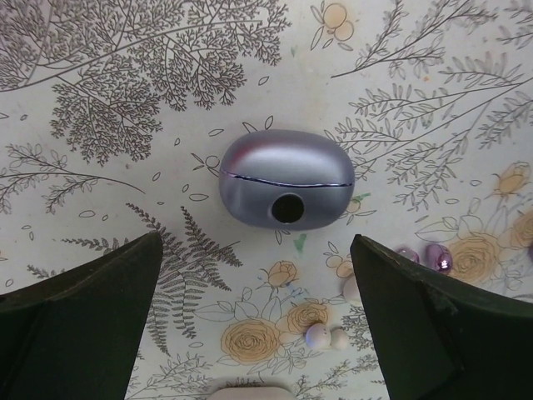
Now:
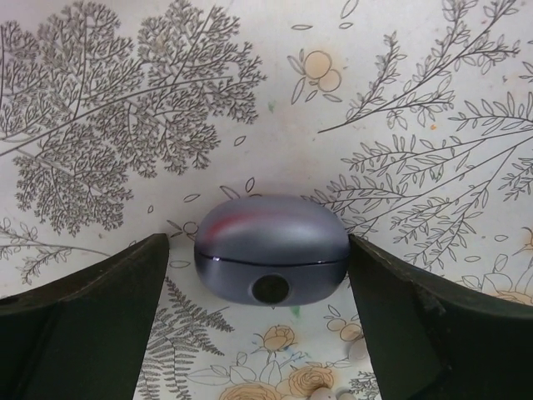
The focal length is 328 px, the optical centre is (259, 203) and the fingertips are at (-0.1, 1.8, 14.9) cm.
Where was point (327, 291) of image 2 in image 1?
[334, 215]
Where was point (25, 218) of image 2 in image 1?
[56, 146]
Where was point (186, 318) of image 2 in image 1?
[199, 252]
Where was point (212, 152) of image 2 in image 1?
[238, 89]
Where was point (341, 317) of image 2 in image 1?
[339, 253]
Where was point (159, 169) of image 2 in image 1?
[189, 103]
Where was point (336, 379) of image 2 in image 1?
[329, 316]
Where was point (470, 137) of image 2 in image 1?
[455, 89]
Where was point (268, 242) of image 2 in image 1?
[287, 165]
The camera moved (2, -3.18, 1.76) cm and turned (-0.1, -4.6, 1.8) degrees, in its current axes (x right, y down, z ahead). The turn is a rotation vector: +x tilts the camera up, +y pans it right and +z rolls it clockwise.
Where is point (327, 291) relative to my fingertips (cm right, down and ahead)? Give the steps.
In image 1: (334, 215)
Lens distortion: small
With the camera's turn undone = (334, 215) rotated by (0.1, 4.6, -1.8) degrees = (363, 212)
Parallax in y = 212 − 291 = -79 px
Pixels from centre = 212 − 203 = 9 px
Depth = (focal length × move down − pixels from centre × move ahead) / parallax = (328 × (-3.18) − 9 × 1.76) / (-79) = (-1043.04 − 15.84) / (-79) = -1058.88 / (-79) = 13.4 cm
Right of the camera = (x − centre x) × depth / focal length = (327 − 259) × 13.4 / 328 = 2.8 cm
Down from the camera = (y − centre y) × depth / focal length = (291 − 203) × 13.4 / 328 = 3.6 cm
From the fingertips = (right, down, depth) − fingertips = (2.8, 3.6, 13.4) − (-0.1, 1.8, 14.9) = (2.9, 1.8, -1.5) cm
Between the fingers? maybe
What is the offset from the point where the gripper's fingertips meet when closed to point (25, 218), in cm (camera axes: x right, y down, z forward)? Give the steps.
In image 1: (56, 146)
Lens distortion: small
With the camera's turn undone = (56, 146) rotated by (0.1, 4.6, -1.8) degrees = (89, 154)
Parallax in x = 89 − 25 = 64 px
Pixels from centre = 89 − 259 = -170 px
Depth = (focal length × move right − pixels from centre × move ahead) / parallax = (328 × 2 − (-170) × 1.76) / 64 = (656 − (-299.2)) / 64 = 955.2 / 64 = 14.9 cm
Right of the camera ≈ -10.8 cm
Down from the camera ≈ 0.7 cm
From the fingertips = (right, down, depth) − fingertips = (-10.8, 0.7, 14.9) − (-0.1, 1.8, 14.9) = (-10.7, -1.1, 0.0) cm
Between the fingers? no
